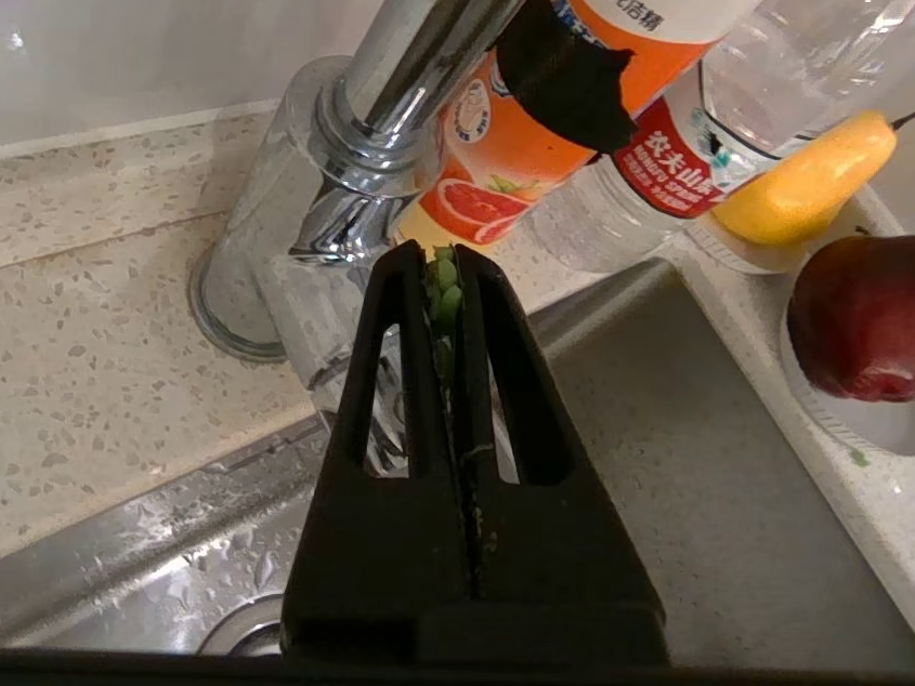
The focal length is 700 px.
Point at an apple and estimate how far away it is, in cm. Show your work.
Location: (875, 308)
Endpoints: (876, 237), (876, 400)
Size in the image = 400 - 237 = 163 px
Actual size ≈ 8.3 cm
Depth = focal length · actual size / size in the image = 700 · 8.3 / 163 = 35.6 cm
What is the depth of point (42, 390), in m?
0.234
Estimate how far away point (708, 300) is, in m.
0.387
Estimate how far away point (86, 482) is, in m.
0.228
